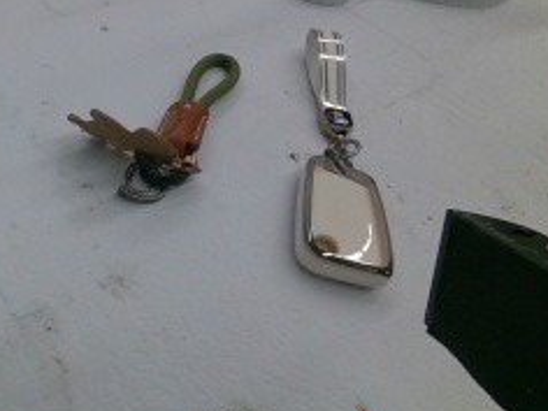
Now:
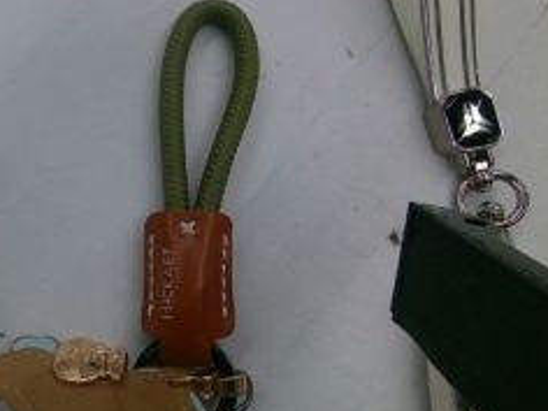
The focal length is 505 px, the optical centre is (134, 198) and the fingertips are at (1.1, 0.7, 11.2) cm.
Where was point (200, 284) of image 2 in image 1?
[187, 125]
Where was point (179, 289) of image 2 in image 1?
[177, 123]
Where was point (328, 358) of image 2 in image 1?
[245, 187]
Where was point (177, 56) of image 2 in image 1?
[200, 69]
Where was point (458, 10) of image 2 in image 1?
[336, 81]
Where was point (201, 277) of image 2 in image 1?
[189, 123]
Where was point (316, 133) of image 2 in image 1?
[261, 111]
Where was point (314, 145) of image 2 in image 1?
[259, 115]
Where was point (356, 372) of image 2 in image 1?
[259, 196]
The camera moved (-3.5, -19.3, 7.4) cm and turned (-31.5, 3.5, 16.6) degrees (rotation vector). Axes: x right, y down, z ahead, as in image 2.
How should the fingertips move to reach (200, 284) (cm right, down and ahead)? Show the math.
Same point in image 1: (187, 125)
Lens distortion: small
Corrected for the turn = (187, 125) rotated by (31.5, -3.5, -16.6) degrees = (88, -229)
Shift in y = -229 − 284 = -513 px
Pixels from centre = -229 − 198 = -427 px
Depth = (focal length × move down − pixels from centre × move ahead) / shift = (505 × (-19.3) − (-427) × 7.4) / (-513) = (-9746.5 − (-3159.8)) / (-513) = -6586.7 / (-513) = 12.8 cm
Right of the camera = (x − centre x) × depth / focal length = (200 − 134) × 12.8 / 505 = 1.7 cm
Down from the camera = (y − centre y) × depth / focal length = (284 − 198) × 12.8 / 505 = 2.2 cm
From the fingertips = (right, down, depth) − fingertips = (1.7, 2.2, 12.8) − (1.1, 0.7, 11.2) = (0.6, 1.5, 1.6) cm
Is that point where the fingertips would close? no
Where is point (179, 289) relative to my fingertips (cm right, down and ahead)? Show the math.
Same point in image 1: (177, 123)
Lens distortion: small
Corrected for the turn = (177, 123) rotated by (31.5, -3.5, -16.6) degrees = (75, -228)
Shift in y = -228 − 289 = -517 px
Pixels from centre = -228 − 198 = -426 px
Depth = (focal length × move down − pixels from centre × move ahead) / shift = (505 × (-19.3) − (-426) × 7.4) / (-517) = (-9746.5 − (-3152.4)) / (-517) = -6594.1 / (-517) = 12.8 cm
Right of the camera = (x − centre x) × depth / focal length = (179 − 134) × 12.8 / 505 = 1.1 cm
Down from the camera = (y − centre y) × depth / focal length = (289 − 198) × 12.8 / 505 = 2.3 cm
From the fingertips = (right, down, depth) − fingertips = (1.1, 2.3, 12.8) − (1.1, 0.7, 11.2) = (0.0, 1.6, 1.6) cm
Is that point where the fingertips would close? no
